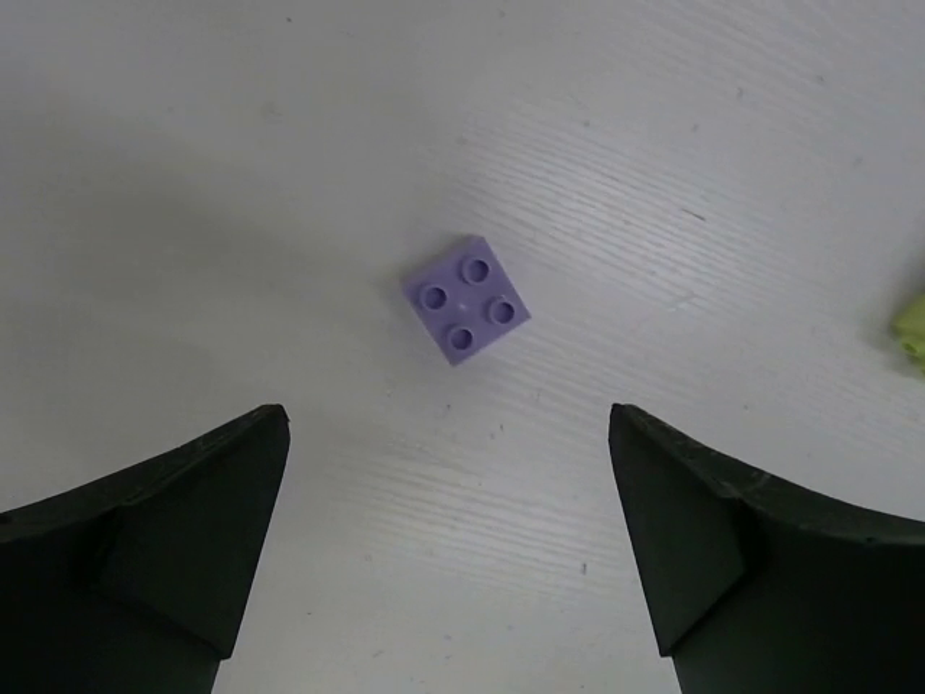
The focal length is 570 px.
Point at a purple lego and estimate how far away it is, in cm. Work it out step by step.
Position in the image: (464, 297)
Opposite edges: (425, 325), (505, 275)
Span in the image = sqrt((505 - 425)^2 + (325 - 275)^2) = 94 px
Real span ≈ 3.1 cm
Distance = focal length * real span / span in the image = 570 * 3.1 / 94 = 18.8 cm
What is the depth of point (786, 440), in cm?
23.4
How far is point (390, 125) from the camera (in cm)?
18.5
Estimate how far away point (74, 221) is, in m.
0.179
